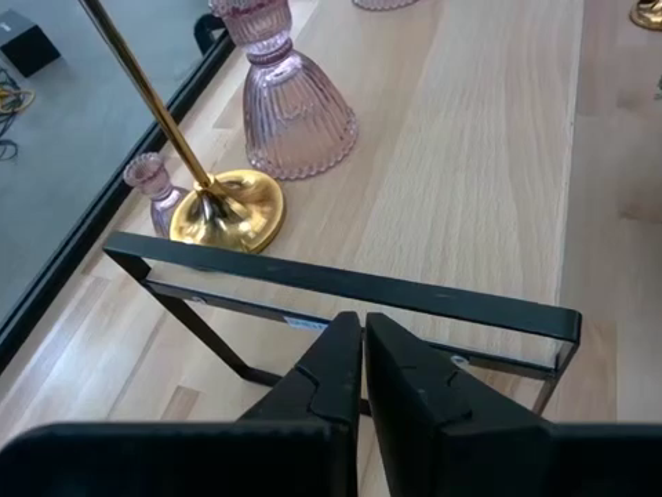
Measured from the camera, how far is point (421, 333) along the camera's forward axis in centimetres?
18.5

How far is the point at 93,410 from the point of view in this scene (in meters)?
0.365

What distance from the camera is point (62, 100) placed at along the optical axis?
2.639 m

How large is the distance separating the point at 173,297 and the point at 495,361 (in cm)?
16.9

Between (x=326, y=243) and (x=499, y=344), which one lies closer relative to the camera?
(x=499, y=344)

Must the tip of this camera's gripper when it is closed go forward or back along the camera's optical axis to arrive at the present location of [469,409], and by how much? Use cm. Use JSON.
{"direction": "back", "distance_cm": 4.8}

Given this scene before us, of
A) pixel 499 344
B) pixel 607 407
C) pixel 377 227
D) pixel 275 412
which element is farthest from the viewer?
pixel 607 407

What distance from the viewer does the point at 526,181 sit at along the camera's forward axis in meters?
0.219

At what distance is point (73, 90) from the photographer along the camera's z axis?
2.688m

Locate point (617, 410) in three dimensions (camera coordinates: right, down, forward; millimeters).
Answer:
(180, 102, 282)

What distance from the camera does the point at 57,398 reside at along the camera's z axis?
1.247 ft

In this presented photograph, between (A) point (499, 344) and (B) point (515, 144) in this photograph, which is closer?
(A) point (499, 344)

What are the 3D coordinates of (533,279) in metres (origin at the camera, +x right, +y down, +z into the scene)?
(0.085, 0.013, 0.189)

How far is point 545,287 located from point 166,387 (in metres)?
0.302

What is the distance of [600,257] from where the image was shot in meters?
0.344

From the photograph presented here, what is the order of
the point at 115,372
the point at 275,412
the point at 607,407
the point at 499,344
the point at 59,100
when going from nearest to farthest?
the point at 275,412, the point at 499,344, the point at 607,407, the point at 115,372, the point at 59,100

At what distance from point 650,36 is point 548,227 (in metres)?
0.422

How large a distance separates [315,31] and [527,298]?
26.5cm

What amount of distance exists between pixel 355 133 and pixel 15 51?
3622 millimetres

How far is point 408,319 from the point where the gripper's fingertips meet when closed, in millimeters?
84

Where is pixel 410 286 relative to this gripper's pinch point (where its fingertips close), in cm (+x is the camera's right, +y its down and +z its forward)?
(2.1, -0.6, 5.3)

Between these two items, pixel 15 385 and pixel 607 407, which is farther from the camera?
pixel 15 385

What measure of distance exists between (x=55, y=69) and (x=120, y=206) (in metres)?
3.102

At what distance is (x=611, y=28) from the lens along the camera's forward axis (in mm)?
497

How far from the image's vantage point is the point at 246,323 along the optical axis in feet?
1.246

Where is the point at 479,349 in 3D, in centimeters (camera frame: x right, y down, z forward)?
(5.8, 4.0, 17.7)

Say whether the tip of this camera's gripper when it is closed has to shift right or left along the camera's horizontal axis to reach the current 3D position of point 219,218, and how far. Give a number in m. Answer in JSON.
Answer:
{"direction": "left", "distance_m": 0.065}
